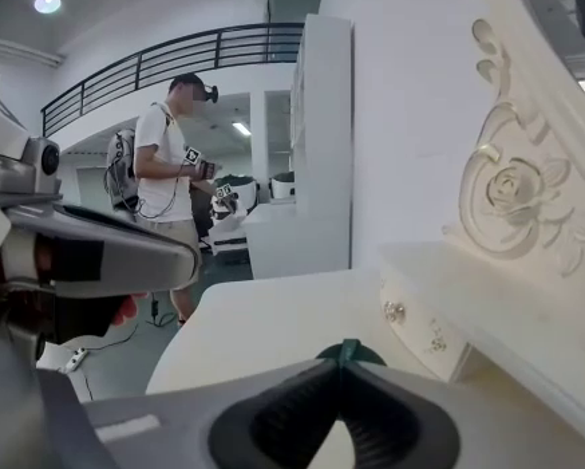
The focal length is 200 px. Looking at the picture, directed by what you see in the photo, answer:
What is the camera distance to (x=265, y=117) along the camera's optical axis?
2776 mm

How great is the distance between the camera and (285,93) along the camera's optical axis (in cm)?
270.0

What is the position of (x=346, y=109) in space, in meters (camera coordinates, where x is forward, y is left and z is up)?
(0.963, -0.247, 0.661)

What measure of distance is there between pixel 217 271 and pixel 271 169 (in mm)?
1762

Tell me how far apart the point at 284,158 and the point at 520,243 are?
3.439 m

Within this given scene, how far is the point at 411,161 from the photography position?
0.463 m

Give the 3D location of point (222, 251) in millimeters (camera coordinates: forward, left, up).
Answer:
(1152, 393, -88)

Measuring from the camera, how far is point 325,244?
3.792 feet

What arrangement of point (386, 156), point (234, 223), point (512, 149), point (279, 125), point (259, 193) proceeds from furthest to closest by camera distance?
point (279, 125) > point (259, 193) > point (234, 223) > point (386, 156) > point (512, 149)

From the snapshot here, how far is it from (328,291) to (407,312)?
161 millimetres

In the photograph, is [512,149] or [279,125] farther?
[279,125]

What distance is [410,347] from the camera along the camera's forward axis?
0.566 ft

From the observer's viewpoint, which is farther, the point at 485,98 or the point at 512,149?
the point at 485,98

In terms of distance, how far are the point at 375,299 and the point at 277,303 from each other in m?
0.156

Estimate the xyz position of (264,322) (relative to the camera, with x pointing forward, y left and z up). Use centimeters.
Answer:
(27.2, 4.3, -12.1)

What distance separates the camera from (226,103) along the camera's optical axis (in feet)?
9.685

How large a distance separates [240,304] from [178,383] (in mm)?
157

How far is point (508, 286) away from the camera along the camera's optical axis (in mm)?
127

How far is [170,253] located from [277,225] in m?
1.011

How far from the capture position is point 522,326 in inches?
3.00

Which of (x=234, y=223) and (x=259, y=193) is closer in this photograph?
(x=234, y=223)

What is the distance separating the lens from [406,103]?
0.457 meters

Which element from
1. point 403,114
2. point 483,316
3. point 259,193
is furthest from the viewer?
point 259,193
